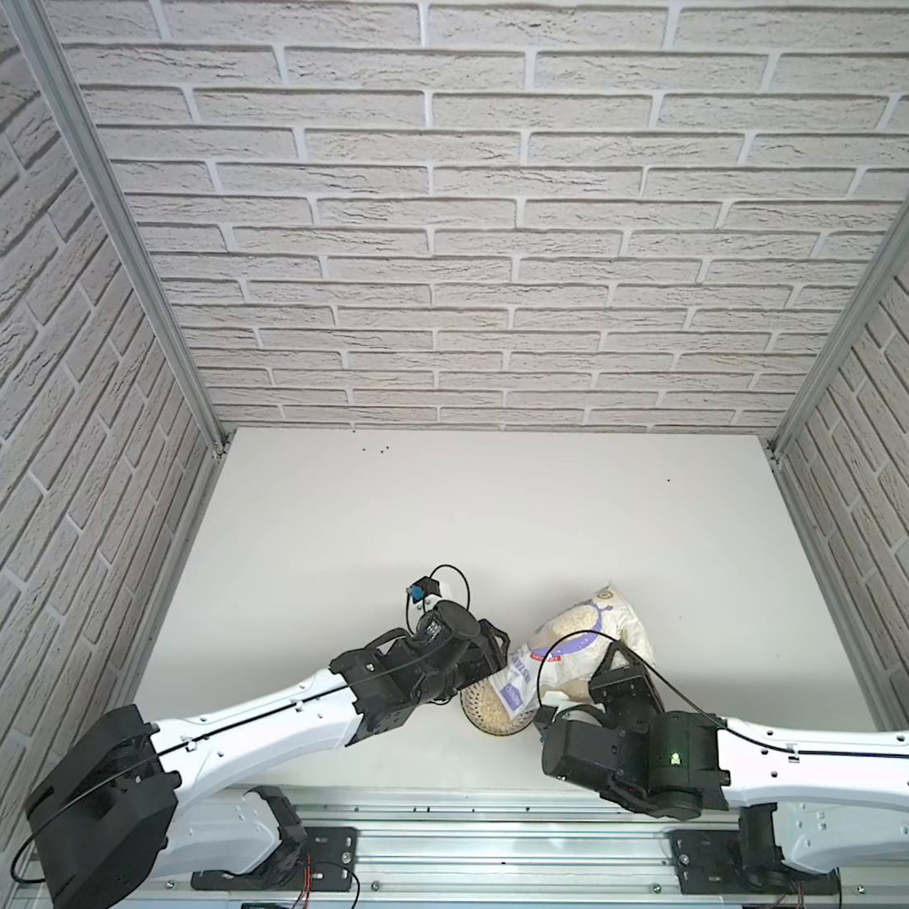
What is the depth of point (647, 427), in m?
1.247
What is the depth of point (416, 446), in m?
1.231
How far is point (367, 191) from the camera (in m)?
0.874
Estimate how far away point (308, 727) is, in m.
0.523
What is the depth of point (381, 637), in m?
0.653
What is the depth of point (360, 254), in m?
0.951
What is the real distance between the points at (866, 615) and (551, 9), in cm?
102.2
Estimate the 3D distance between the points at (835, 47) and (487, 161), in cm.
45.2
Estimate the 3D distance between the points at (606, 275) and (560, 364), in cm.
18.9
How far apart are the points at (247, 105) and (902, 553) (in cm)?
115.0
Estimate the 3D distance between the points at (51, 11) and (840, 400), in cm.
130.8
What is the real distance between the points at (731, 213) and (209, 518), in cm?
103.1
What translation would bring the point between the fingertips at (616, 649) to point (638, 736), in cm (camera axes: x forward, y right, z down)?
-17.8, -2.3, 4.0
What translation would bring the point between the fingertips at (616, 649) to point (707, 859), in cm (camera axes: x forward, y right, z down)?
-1.3, 11.1, 26.2
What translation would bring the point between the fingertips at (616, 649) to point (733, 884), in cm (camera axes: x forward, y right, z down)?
-2.7, 13.8, 28.3
